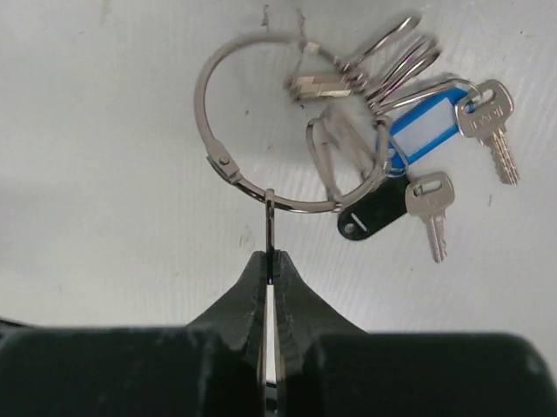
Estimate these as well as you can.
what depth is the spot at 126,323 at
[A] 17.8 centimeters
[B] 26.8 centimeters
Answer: [B]
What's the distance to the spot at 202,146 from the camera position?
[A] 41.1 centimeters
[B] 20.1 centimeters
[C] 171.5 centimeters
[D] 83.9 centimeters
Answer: [B]
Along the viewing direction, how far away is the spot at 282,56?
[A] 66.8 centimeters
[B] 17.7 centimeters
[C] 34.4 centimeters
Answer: [B]
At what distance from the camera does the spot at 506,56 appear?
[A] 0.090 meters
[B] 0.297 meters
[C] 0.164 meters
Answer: [C]
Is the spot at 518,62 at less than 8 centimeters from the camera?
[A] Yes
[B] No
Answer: [B]
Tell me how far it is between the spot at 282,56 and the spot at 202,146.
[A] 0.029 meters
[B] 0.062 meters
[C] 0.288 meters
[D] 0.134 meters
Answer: [B]
